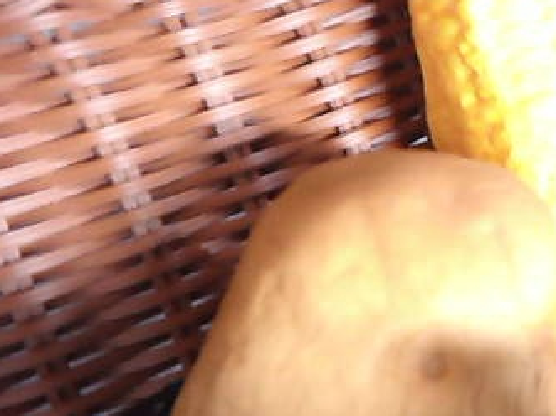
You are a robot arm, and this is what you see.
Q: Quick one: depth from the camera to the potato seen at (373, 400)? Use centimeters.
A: Approx. 9.5 cm
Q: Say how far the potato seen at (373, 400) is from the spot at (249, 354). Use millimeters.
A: Approx. 17 mm
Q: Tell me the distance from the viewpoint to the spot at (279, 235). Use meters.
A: Approx. 0.105 m
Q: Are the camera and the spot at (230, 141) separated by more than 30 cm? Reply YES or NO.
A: NO
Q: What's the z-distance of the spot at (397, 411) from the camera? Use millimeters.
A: Approx. 95 mm
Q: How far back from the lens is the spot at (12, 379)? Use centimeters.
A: Approx. 16.3 cm
